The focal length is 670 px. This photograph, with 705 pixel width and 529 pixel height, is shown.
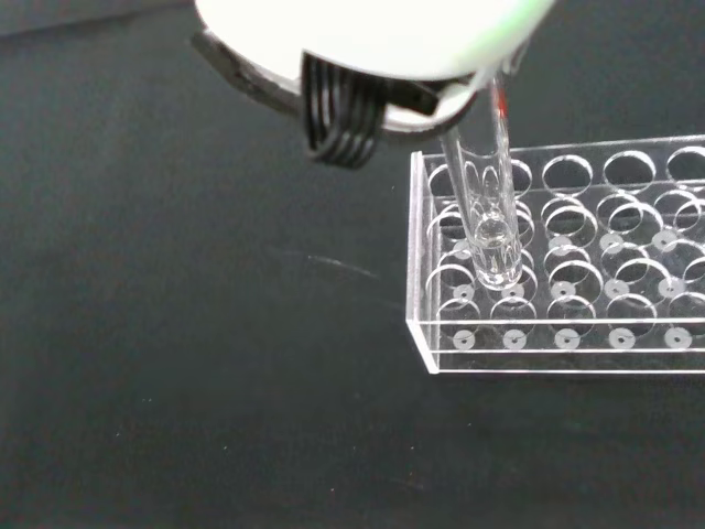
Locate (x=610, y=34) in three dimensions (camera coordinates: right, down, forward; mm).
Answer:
(147, -133, 392)

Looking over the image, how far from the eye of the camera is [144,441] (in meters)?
0.350

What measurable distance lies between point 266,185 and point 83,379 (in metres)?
0.150

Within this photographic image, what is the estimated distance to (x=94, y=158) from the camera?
1.449 feet

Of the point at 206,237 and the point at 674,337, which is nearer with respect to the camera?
the point at 674,337

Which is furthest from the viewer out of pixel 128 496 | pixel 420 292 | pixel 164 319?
pixel 164 319

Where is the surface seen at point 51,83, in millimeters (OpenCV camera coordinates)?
(-215, -129, 481)

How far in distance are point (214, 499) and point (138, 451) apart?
51 millimetres

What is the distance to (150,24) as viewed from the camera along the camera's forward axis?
0.483 metres

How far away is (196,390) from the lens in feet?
1.168

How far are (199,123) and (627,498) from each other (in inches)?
12.67

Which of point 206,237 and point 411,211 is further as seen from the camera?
point 206,237

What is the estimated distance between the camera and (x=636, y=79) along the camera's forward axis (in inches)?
14.78

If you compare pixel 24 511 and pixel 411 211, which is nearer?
pixel 411 211

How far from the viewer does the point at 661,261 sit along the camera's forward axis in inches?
12.72

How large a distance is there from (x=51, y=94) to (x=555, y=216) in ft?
1.163

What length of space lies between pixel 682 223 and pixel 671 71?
9.8 cm

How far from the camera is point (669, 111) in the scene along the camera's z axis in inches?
14.28

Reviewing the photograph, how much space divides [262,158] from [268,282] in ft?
0.277

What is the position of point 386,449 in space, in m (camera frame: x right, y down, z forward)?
(0.015, 0.088, 0.321)

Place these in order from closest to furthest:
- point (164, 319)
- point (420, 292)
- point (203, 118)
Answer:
point (420, 292) < point (164, 319) < point (203, 118)

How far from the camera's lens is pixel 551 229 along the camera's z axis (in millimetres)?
342

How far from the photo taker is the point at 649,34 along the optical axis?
15.20 inches
